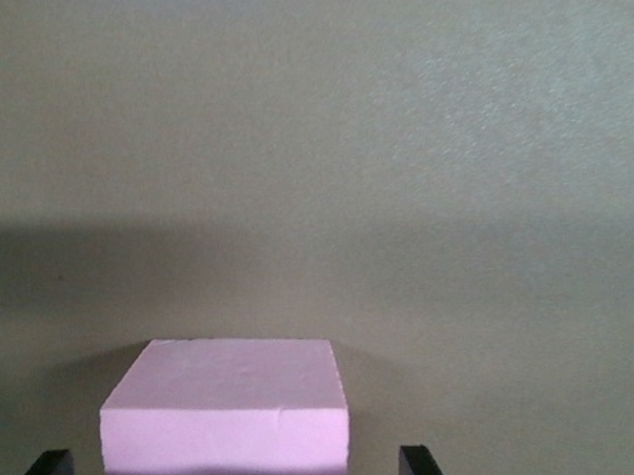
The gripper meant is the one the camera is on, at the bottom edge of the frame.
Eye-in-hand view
Current distance from fingertips to the pink block near (226, 460)?
1: 0.104 meters 2: 0.058 meters 3: 0.018 meters 4: 0.033 meters
=> 4
